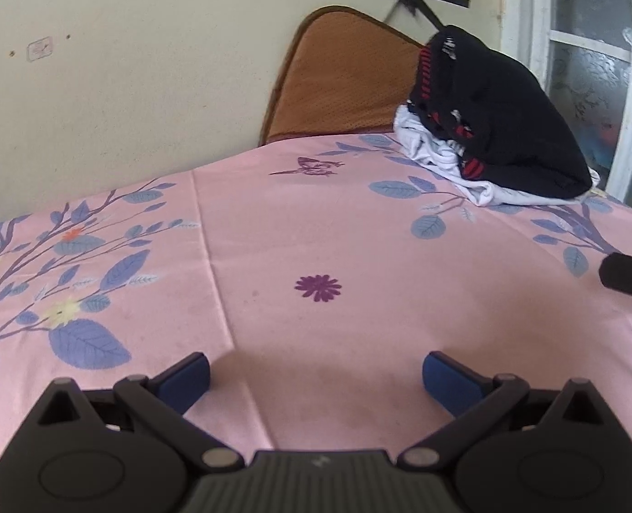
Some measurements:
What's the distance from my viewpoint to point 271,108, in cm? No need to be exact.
43 cm
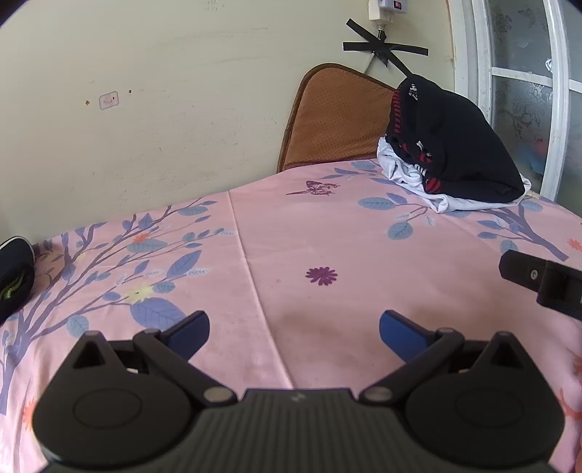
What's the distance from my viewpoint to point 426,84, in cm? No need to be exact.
34 cm
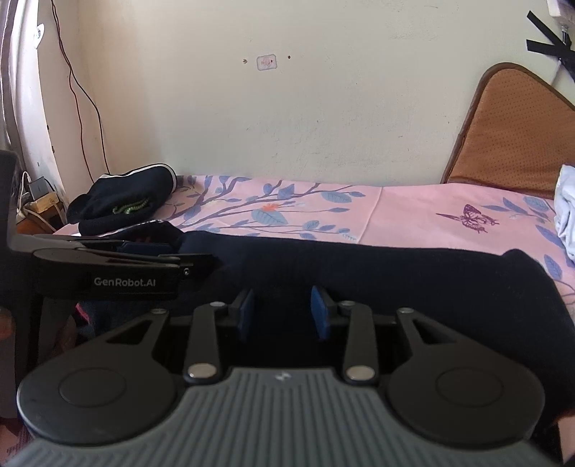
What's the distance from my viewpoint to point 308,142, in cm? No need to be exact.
43 cm
